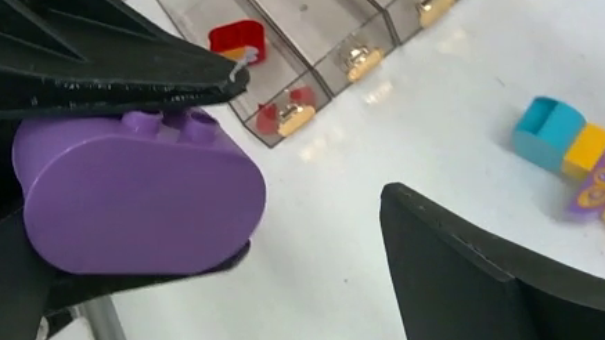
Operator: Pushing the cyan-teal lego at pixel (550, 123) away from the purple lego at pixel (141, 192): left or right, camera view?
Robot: right
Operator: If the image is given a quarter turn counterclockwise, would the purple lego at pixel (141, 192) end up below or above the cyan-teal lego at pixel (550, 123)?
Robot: below
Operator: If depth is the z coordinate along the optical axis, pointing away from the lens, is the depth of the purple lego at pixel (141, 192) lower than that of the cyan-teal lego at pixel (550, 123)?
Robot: yes
